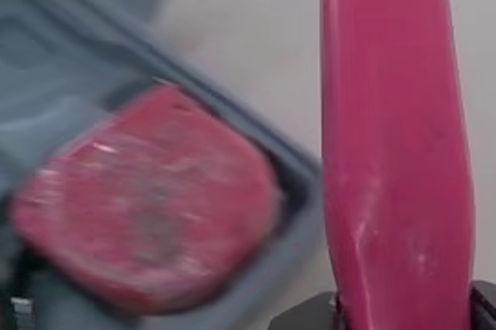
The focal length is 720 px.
The span of the tape measure from edge to edge is 5.5 cm.
Measured in 3D, the distance from the tape measure to the pink-handled screwdriver is 9.3 cm.
The distance from the camera to the tape measure is 17.3 cm.
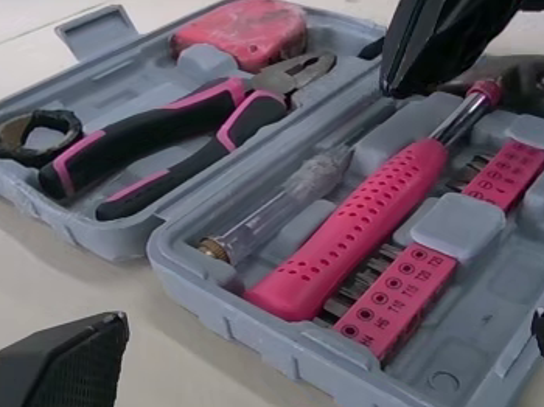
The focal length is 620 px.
The span of the pink bit strip from edge to edge is 1.7 cm.
Measured in 3D, the distance from the pink-handled hammer to the pink bit strip is 3.2 cm.
The distance from the camera to the pink-handled hammer is 19.8 cm.
